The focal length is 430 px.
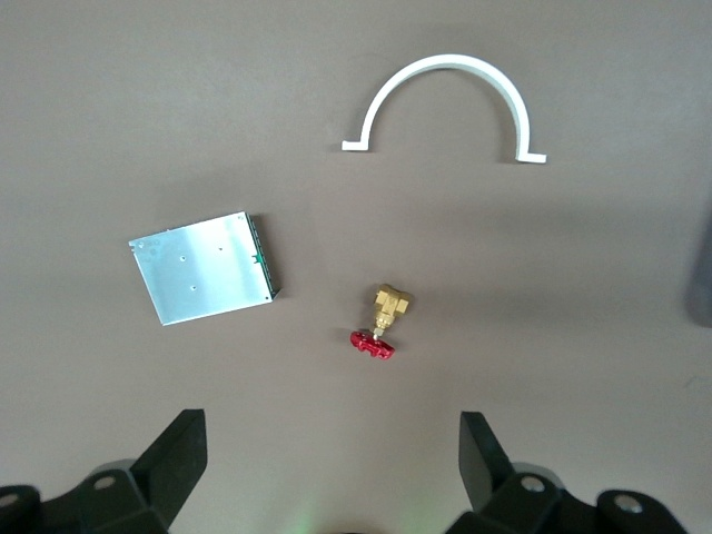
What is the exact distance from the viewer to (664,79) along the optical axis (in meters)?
0.412

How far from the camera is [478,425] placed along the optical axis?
0.447ft

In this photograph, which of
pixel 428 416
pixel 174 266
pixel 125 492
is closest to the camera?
pixel 125 492

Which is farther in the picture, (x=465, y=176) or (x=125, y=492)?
(x=465, y=176)

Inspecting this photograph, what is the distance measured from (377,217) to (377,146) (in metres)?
0.074

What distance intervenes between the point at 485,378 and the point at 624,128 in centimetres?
30.4

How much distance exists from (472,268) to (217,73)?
0.333 metres

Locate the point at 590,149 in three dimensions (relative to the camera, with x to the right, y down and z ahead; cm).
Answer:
(23.3, -12.3, 43.2)

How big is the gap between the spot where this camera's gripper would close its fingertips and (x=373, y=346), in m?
0.297

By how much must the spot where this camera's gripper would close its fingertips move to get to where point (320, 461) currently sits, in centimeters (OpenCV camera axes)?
(-3.9, 18.1, 38.7)

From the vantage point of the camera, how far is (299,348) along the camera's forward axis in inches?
20.05

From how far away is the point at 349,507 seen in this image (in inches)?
22.41

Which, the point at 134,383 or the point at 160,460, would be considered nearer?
the point at 160,460

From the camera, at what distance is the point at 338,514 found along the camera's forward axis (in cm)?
57.4

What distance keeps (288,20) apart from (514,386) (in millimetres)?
465

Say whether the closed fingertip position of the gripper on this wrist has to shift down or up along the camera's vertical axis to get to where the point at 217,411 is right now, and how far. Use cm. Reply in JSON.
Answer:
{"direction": "down", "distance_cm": 11.2}

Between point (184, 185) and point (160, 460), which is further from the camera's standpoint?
point (184, 185)

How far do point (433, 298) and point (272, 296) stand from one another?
177 mm

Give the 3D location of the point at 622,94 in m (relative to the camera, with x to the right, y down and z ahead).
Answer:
(0.257, -0.174, 0.417)

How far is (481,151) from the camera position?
1.439 feet

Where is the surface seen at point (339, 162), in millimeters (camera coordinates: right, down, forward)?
(-21, -113, 449)

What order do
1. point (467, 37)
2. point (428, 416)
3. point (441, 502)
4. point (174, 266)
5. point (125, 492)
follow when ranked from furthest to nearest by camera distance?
point (441, 502), point (428, 416), point (174, 266), point (467, 37), point (125, 492)

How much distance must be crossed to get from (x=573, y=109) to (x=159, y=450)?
455 mm

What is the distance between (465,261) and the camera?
0.471m

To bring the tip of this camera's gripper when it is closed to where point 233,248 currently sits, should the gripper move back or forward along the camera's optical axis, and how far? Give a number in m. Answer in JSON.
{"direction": "forward", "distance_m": 0.278}

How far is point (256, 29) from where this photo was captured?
41.8 centimetres

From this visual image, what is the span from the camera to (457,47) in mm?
414
